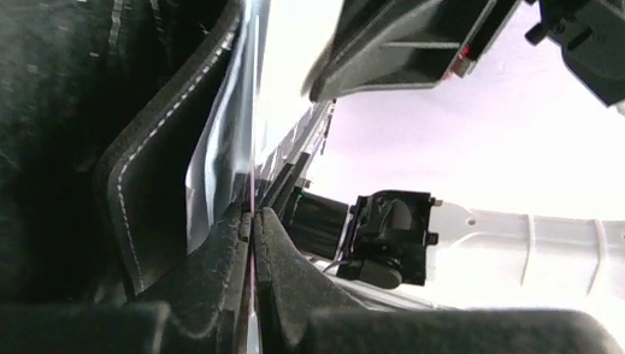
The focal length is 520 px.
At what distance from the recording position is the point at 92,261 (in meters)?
0.134

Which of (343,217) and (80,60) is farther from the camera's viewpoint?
(343,217)

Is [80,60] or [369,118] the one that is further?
[369,118]

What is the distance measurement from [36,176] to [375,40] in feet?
0.515

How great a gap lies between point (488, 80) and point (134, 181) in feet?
2.282

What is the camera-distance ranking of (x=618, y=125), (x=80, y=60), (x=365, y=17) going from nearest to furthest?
(x=80, y=60), (x=365, y=17), (x=618, y=125)

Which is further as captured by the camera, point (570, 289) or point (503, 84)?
point (503, 84)

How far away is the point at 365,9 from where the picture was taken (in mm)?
224

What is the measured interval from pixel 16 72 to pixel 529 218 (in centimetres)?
47.3

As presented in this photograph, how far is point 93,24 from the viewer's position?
0.103m

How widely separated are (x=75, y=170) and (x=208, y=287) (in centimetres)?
4.9

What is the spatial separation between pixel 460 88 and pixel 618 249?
34.7 centimetres

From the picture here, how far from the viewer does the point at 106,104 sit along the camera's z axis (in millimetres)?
117

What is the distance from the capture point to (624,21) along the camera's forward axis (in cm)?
28.9

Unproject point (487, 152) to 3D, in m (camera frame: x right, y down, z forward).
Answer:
(0.248, -0.036, 0.773)

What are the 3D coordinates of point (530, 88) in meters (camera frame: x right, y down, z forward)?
(0.289, -0.119, 0.721)

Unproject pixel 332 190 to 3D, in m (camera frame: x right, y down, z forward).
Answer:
(0.031, 0.022, 0.852)

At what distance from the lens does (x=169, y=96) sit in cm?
10.7

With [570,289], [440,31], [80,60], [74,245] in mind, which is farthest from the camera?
[570,289]

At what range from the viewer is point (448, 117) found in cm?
76.1

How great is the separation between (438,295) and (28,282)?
0.441m

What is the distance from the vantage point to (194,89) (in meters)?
0.114

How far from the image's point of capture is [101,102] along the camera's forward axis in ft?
0.379
